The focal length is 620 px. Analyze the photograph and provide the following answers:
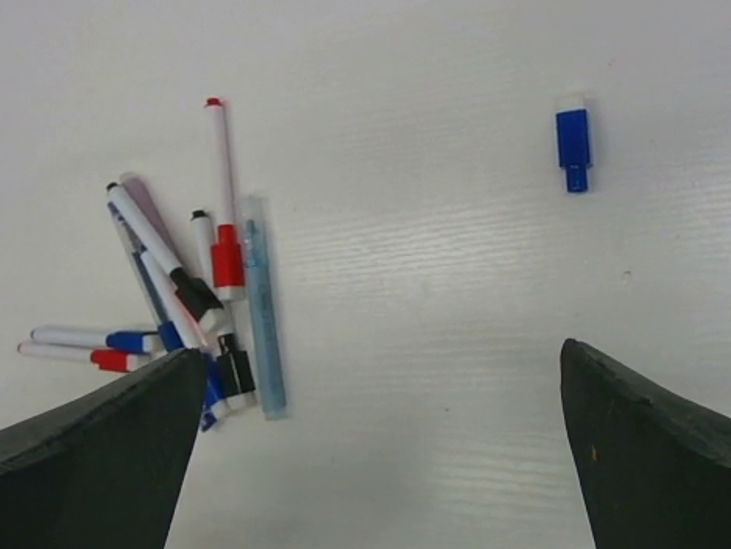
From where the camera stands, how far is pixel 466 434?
279 millimetres

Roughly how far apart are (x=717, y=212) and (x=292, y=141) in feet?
0.664

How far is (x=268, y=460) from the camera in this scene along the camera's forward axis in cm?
32.8

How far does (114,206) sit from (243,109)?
0.332 feet

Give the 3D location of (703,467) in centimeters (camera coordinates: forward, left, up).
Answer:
(7.5, -4.3, -2.5)

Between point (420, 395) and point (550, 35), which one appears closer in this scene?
point (550, 35)

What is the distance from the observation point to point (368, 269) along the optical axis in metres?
0.302

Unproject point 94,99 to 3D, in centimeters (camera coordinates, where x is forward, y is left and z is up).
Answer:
(39.0, 16.7, 10.8)

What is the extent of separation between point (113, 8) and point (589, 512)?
0.390 meters

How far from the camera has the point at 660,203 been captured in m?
0.242

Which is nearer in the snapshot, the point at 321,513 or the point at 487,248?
the point at 487,248

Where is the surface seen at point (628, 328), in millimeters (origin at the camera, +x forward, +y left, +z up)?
(247, -109, -22)

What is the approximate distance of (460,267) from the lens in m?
0.280

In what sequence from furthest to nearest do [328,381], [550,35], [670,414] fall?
[328,381]
[550,35]
[670,414]

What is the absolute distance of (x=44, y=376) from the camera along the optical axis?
1.342 ft

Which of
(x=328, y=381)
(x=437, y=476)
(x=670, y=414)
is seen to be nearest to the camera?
(x=670, y=414)

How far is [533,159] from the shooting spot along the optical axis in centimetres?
26.5

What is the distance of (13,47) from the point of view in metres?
0.425

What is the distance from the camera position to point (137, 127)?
0.372m

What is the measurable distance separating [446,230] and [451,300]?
32 mm

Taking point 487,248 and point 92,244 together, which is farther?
point 92,244

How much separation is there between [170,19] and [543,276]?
0.852 feet

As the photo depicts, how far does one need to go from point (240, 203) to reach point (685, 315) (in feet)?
0.730
